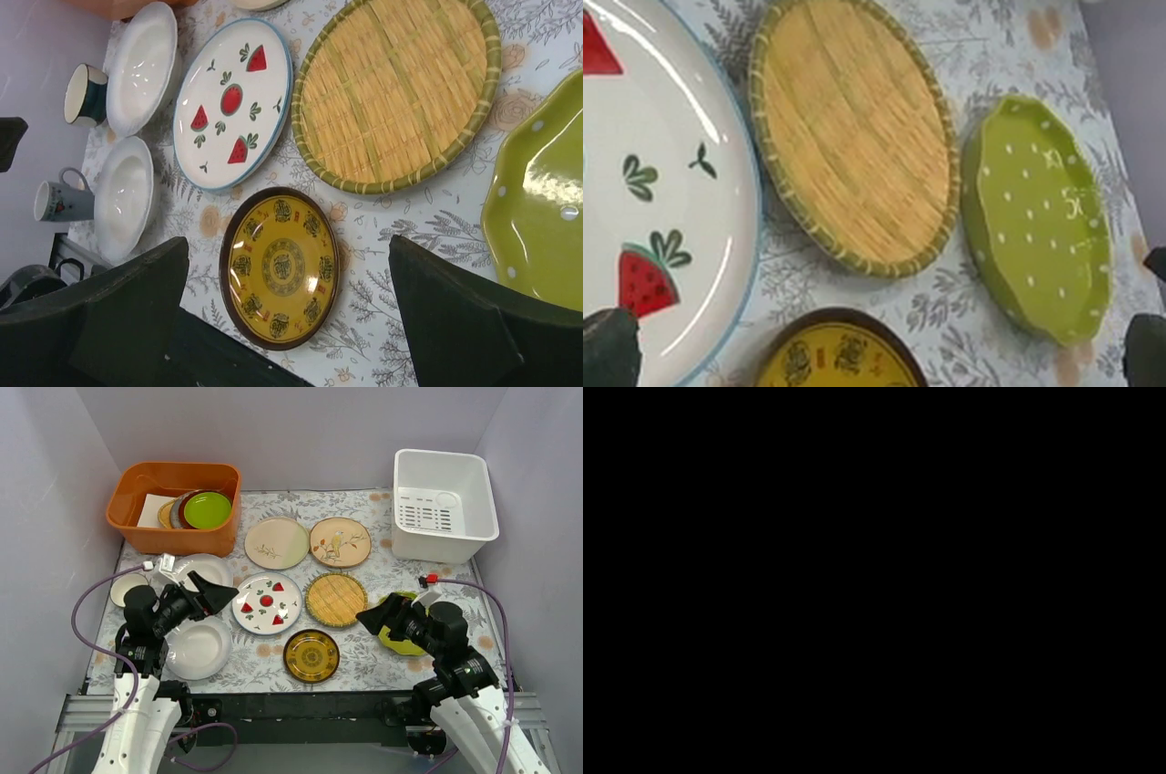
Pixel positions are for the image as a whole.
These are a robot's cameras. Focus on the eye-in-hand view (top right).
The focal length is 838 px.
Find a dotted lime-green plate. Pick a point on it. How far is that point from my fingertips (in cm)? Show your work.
Where the fingertips would meet: pixel (880, 328), depth ≈ 14.9 cm
Dotted lime-green plate: pixel (1037, 215), depth ≈ 65.4 cm
Forward = object depth − fingertip depth = 65.4 − 14.9 = 50.5 cm
Right of the fingertips ≈ 11.8 cm
Down from the fingertips ≈ -2.7 cm
Distance = √(forward² + right² + down²) = √(50.5² + 11.8² + (-2.7)²) = 51.9 cm
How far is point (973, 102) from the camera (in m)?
0.632
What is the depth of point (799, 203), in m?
0.425
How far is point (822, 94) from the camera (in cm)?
48.3
